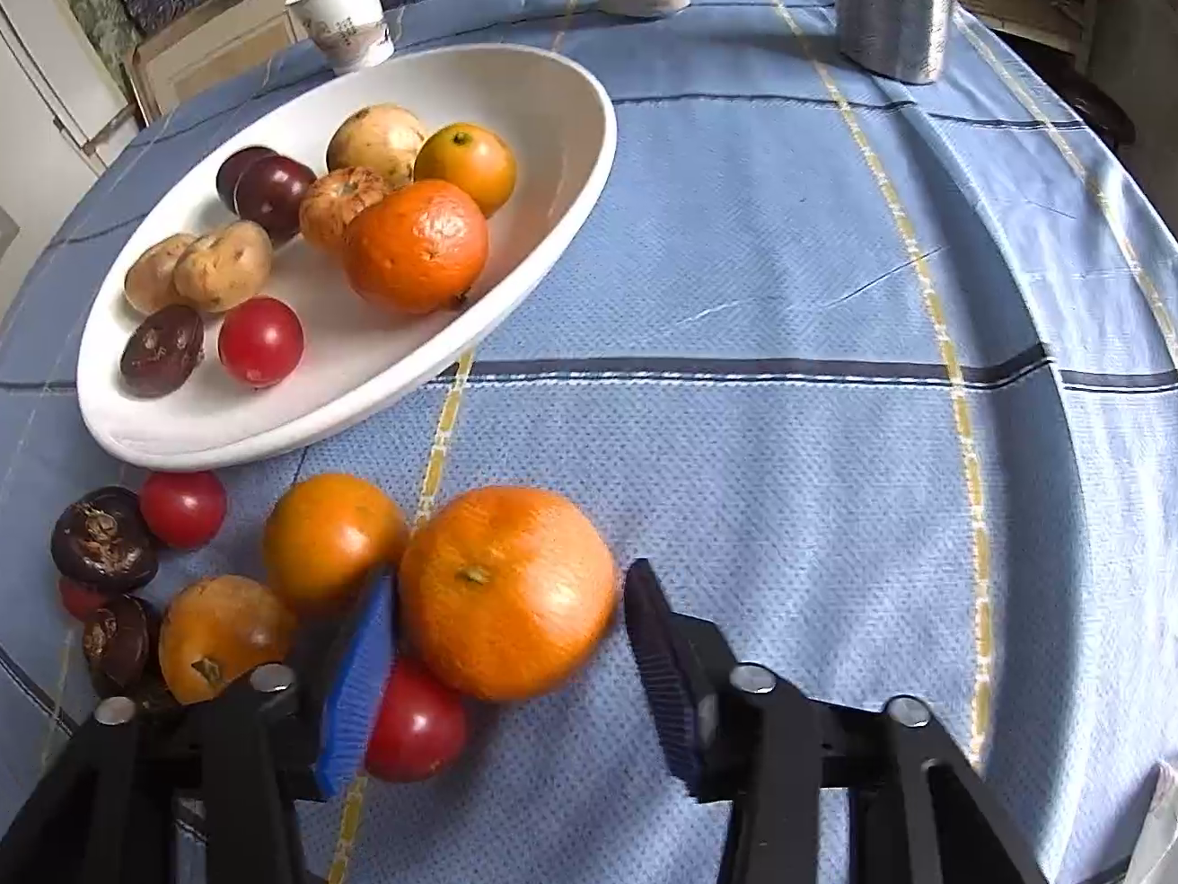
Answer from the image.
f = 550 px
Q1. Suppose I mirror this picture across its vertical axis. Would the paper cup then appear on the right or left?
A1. right

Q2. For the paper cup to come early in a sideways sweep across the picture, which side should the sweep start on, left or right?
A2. left

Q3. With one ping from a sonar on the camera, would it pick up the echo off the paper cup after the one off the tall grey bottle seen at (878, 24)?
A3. yes

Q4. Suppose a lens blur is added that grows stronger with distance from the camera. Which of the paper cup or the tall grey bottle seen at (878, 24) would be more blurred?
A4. the paper cup

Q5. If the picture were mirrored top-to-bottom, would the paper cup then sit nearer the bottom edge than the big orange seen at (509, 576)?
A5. yes

